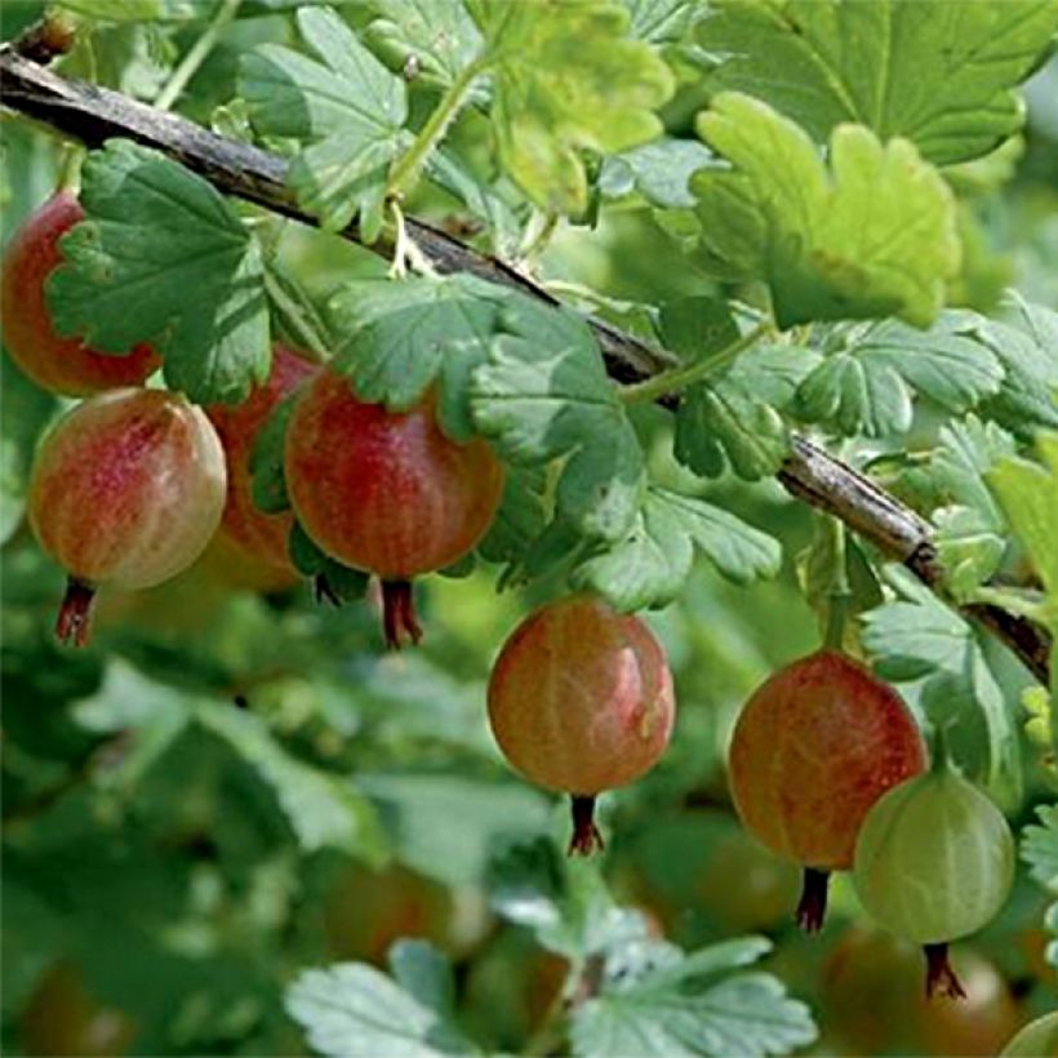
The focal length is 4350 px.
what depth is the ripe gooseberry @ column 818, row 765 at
0.42 m
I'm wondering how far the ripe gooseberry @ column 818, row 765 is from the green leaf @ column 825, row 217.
0.07 m
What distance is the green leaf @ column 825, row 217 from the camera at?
0.37 m
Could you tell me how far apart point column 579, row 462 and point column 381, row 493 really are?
0.02 m
